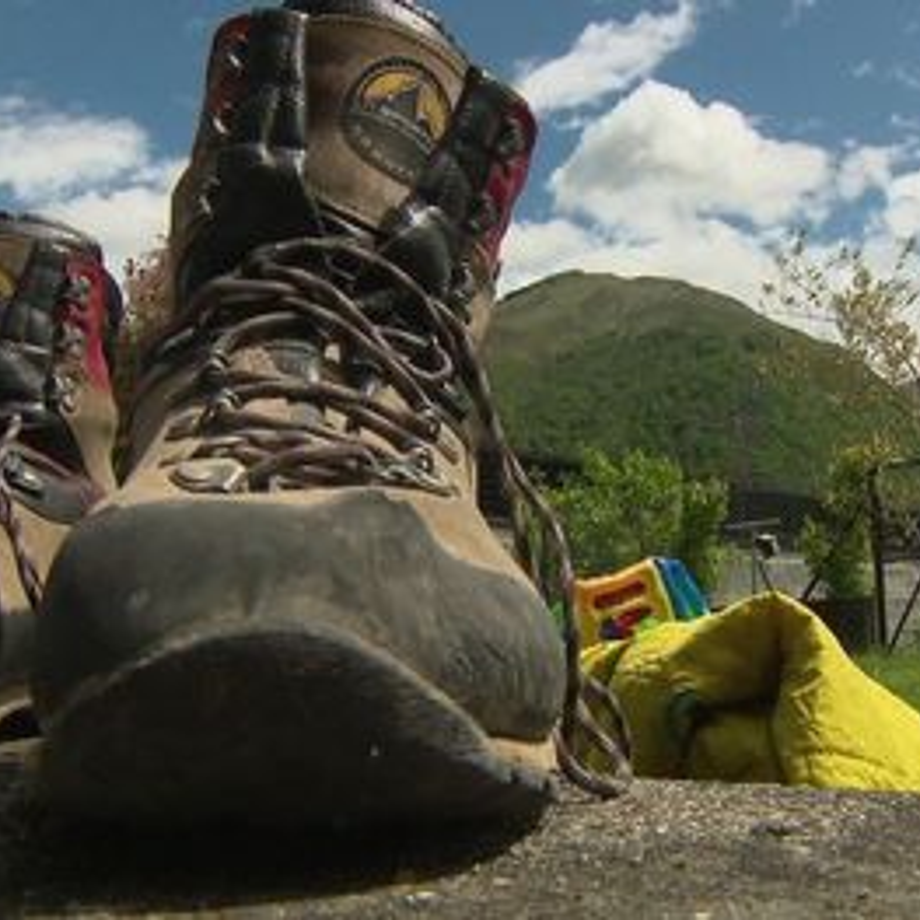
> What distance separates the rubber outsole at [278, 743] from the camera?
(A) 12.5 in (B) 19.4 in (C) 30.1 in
(B) 19.4 in
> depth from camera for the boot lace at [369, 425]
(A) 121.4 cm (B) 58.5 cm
(B) 58.5 cm
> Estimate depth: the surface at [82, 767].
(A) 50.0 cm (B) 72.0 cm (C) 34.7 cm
(A) 50.0 cm
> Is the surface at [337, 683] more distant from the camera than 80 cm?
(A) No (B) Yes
(A) No
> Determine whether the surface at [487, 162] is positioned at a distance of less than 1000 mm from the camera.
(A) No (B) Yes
(B) Yes
